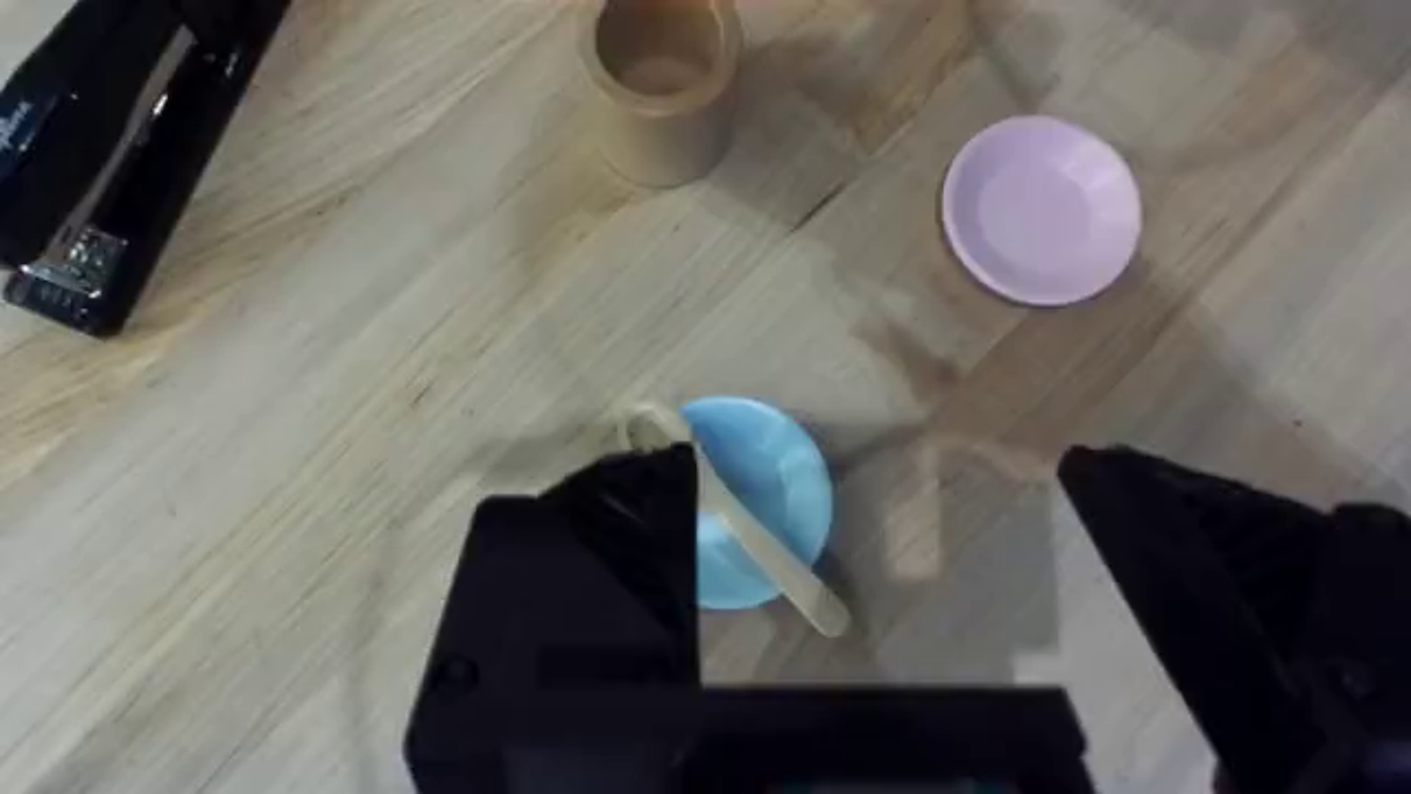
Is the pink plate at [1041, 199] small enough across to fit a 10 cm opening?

yes

